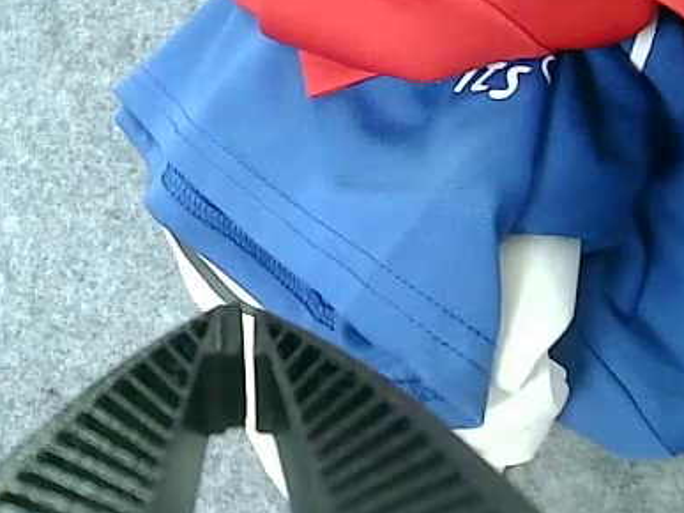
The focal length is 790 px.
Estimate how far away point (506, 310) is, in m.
0.202
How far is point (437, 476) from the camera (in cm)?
9.1
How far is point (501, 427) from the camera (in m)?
0.223
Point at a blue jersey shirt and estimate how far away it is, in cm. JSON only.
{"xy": [361, 206], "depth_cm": 22.7}
